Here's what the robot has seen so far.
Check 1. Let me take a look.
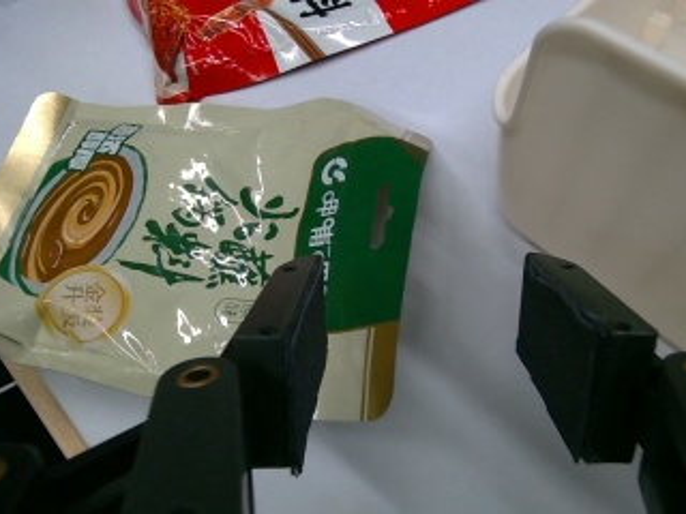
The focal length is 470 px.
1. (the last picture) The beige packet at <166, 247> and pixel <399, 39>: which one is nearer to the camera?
beige packet at <166, 247>
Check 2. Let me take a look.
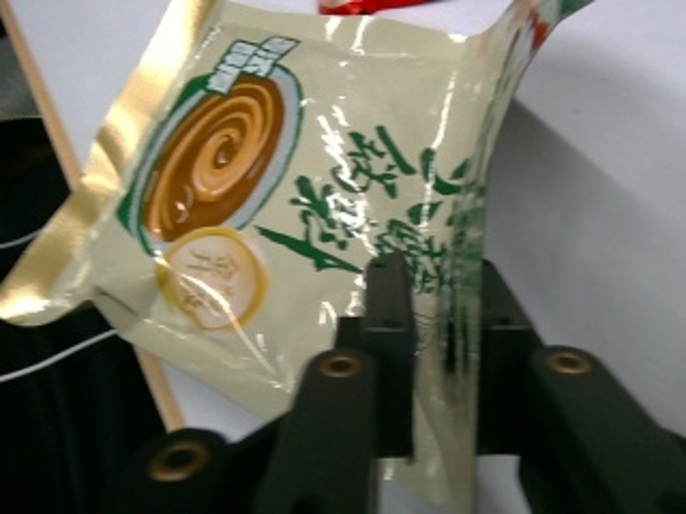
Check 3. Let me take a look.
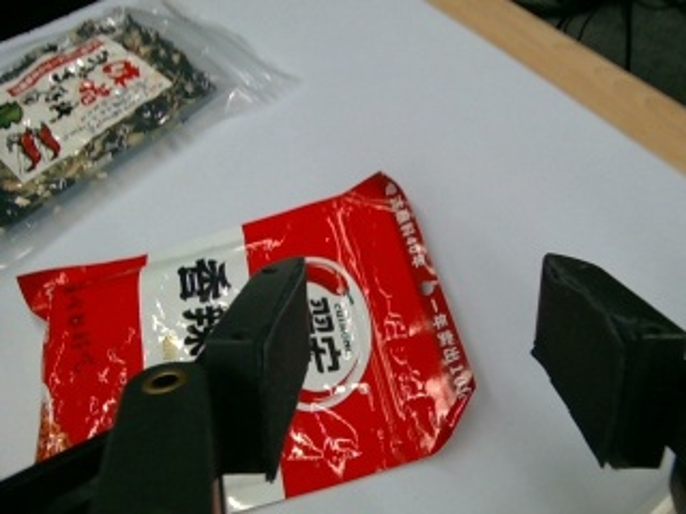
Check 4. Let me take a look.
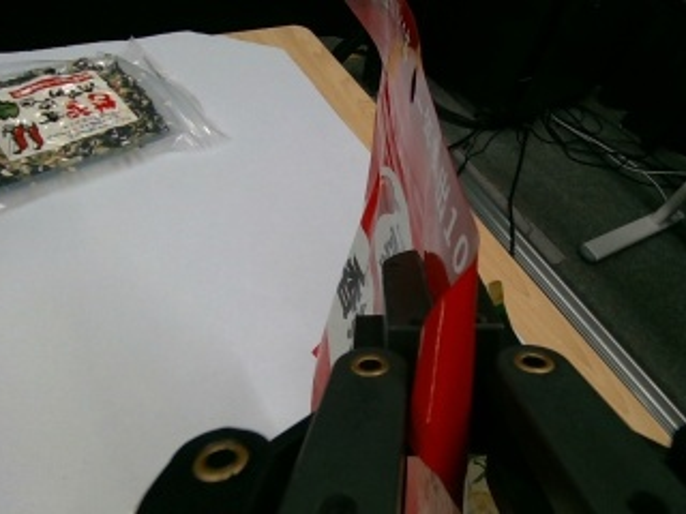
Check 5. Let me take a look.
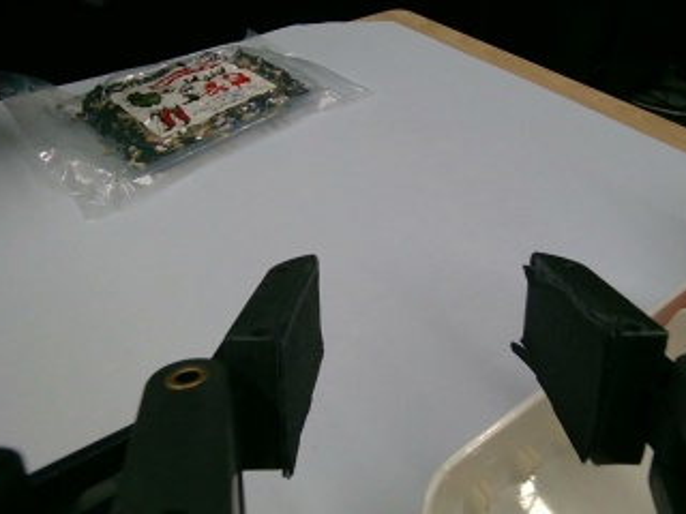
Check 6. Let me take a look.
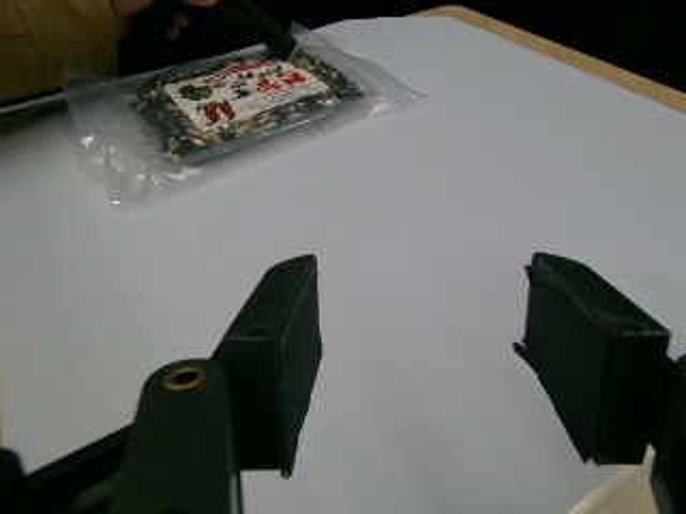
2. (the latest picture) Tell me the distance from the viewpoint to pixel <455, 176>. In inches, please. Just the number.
13.1
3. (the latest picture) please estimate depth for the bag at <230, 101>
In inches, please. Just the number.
16.3
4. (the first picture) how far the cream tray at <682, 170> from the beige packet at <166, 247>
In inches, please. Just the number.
6.3
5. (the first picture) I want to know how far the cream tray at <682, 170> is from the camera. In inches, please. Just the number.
3.3
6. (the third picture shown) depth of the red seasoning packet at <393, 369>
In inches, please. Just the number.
9.2
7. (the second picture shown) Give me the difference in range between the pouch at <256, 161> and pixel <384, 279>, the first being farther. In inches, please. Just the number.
1.9
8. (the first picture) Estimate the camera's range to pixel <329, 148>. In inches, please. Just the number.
7.3
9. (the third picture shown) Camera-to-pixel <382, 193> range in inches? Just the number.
10.7
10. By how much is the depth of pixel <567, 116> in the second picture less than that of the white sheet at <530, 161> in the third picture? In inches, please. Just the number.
6.5
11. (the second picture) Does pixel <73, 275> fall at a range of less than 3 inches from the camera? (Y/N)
N
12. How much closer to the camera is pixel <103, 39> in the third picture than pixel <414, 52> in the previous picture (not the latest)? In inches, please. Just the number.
5.3
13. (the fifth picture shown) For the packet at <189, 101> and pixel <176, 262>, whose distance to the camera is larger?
packet at <189, 101>
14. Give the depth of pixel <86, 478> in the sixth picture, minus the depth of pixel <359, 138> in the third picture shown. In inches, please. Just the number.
-10.2
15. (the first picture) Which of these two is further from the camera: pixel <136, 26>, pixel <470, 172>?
pixel <136, 26>
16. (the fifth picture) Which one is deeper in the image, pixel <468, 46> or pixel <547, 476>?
pixel <468, 46>
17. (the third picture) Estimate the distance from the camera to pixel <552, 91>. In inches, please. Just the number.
12.8
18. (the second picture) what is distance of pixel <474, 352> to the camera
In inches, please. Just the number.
2.8
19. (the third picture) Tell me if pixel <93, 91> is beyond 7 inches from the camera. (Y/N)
Y
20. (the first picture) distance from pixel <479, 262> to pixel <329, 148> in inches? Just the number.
2.9
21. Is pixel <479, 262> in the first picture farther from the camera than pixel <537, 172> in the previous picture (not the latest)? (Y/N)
N
